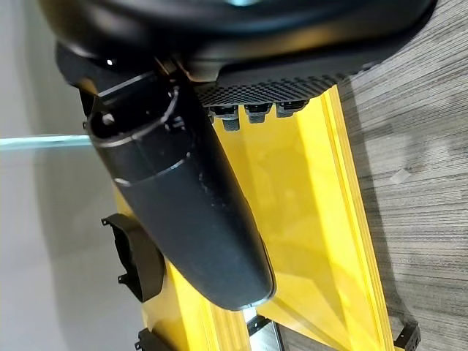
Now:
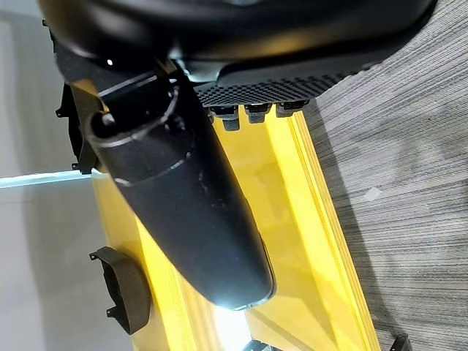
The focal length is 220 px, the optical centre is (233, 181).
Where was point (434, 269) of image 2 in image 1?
[457, 259]
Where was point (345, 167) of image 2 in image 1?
[373, 146]
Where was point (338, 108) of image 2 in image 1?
[373, 79]
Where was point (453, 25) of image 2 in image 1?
out of view
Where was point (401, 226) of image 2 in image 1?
[427, 212]
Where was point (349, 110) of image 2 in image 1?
[385, 81]
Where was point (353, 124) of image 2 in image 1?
[388, 98]
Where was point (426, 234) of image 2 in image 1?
[454, 222]
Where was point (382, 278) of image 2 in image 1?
[398, 264]
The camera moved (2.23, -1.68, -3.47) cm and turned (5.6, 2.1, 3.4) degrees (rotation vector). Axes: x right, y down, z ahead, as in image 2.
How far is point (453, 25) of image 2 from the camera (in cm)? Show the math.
Match in image 1: out of view, so can't triangulate
Depth by eye ≈ 48.9 cm
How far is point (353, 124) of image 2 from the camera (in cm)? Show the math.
Match in image 1: (388, 98)
Lens distortion: small
Without the rotation = (388, 98) rotated by (-5.6, -2.1, -3.4) degrees = (367, 115)
Parallax in x = 367 - 353 = 14 px
Pixels from centre = 367 - 233 = 134 px
Depth = (focal length × move right - pixels from centre × move ahead) / parallax = (220 × 2.23 - 134 × (-3.47)) / 14 = (490.6 - (-464.98)) / 14 = 955.58 / 14 = 68.3 cm
